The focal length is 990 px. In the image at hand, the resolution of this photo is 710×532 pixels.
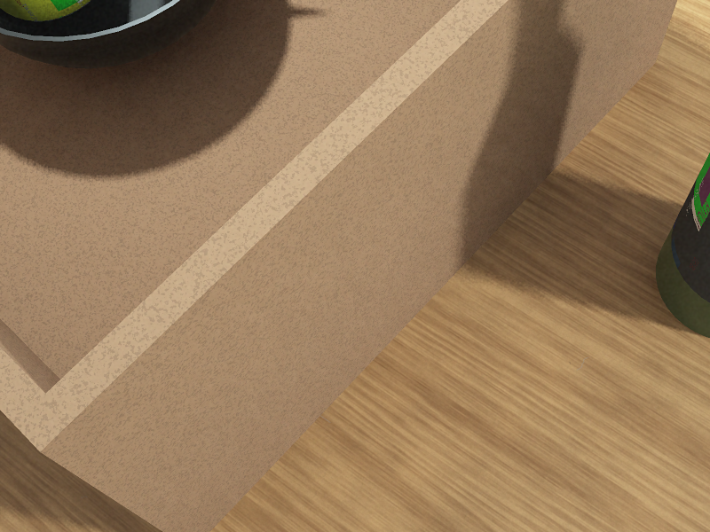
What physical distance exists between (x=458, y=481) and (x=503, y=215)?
0.154m

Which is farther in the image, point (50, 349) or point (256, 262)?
point (50, 349)

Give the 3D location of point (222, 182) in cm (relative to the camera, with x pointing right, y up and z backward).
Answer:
(-8.0, 5.1, -59.9)

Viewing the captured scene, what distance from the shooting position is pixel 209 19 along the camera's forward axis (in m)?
0.650

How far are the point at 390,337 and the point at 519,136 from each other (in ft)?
0.436

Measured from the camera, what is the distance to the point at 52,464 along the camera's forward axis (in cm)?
53.8

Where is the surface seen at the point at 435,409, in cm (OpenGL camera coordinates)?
(4.4, -7.8, -53.6)

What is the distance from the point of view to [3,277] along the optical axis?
58.3 cm

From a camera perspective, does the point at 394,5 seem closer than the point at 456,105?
No

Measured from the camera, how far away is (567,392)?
0.535 m

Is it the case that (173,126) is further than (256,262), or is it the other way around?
(173,126)

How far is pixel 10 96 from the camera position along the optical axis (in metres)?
0.636

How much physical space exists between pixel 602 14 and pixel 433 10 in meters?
0.187

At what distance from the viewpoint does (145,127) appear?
2.031 feet

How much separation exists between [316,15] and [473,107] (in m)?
0.258

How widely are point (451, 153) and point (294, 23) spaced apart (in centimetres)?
25.1

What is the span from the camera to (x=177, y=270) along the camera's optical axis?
13.24 inches

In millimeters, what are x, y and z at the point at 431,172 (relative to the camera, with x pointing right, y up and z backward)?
(33, 41, -429)

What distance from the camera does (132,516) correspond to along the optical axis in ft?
1.718

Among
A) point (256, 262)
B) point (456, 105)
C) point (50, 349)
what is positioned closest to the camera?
point (256, 262)

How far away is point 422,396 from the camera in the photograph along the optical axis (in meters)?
0.539

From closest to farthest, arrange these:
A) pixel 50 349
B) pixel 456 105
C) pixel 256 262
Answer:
pixel 256 262
pixel 456 105
pixel 50 349

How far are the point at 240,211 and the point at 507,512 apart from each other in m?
0.252
